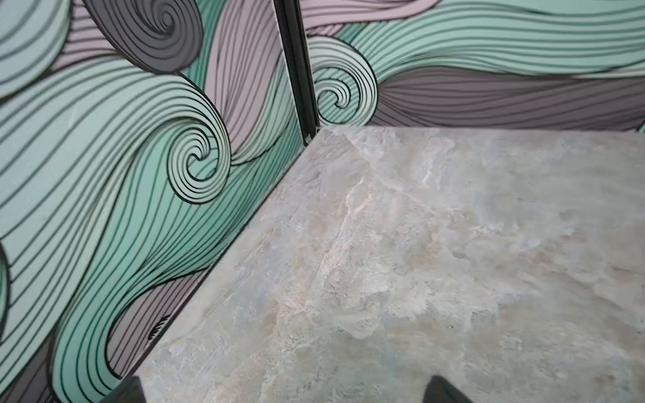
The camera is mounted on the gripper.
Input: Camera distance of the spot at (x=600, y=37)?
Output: ~39.3 cm.
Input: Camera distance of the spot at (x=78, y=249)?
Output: ~24.3 cm.
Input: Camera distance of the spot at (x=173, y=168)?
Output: ~32.7 cm.
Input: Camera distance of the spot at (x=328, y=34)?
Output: ~49.3 cm.
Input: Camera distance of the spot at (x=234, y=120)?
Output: ~40.9 cm.
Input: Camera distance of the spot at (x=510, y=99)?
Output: ~45.7 cm.
